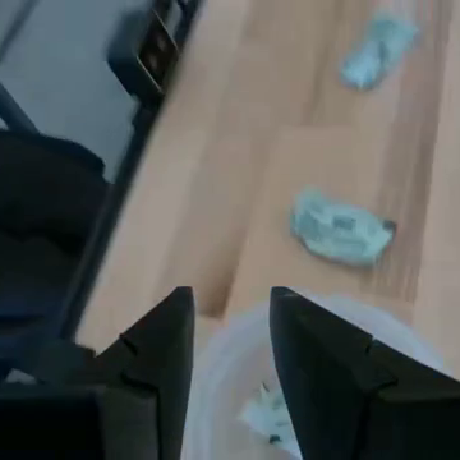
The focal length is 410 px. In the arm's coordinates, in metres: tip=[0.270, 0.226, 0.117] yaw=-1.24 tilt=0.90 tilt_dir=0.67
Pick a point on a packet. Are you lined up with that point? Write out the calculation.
Packet: at (271, 415)
Spot straight below the gripper: (303, 368)
Gap right in the picture ≈ -0.018 m
Gap up in the picture ≈ -0.021 m
Picture right, in the arm's axes = (cos(yaw), sin(yaw)) = (cos(-1.24), sin(-1.24)) = (0.325, -0.946)
Picture up, in the arm's axes = (-sin(yaw), cos(yaw)) = (0.946, 0.325)
Move = gap right * picture right + gap up * picture up = -0.018 * (0.325, -0.946) + (-0.021) * (0.946, 0.325) = (-0.026, 0.010) m
New position = tip + move = (0.270, 0.226) + (-0.026, 0.010) = (0.244, 0.236) m
Distance to move = sqrt((-0.026)^2 + 0.010^2) = 0.028 m
Lined up (within 0.02 m)? 0.028 >= 0.02, so no
